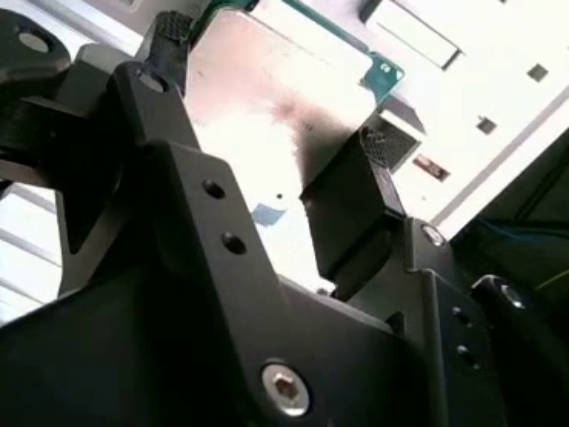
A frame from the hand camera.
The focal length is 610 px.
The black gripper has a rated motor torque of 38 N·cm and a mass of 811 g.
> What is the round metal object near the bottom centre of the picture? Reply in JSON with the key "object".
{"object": "screw"}
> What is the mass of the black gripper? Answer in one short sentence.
The black gripper has a mass of 811 g.
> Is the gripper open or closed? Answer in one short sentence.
The gripper is partly open, with its fingers apart on either side of a flat metal-faced piece.
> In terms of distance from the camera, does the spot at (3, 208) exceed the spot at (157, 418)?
yes
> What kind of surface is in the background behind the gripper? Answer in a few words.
A pale surface with rectangular cutouts
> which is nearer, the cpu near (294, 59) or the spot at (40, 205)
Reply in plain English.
The cpu near (294, 59) is nearer.
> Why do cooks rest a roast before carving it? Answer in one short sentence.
Resting helps the meat keep more of its juices when it is cut.
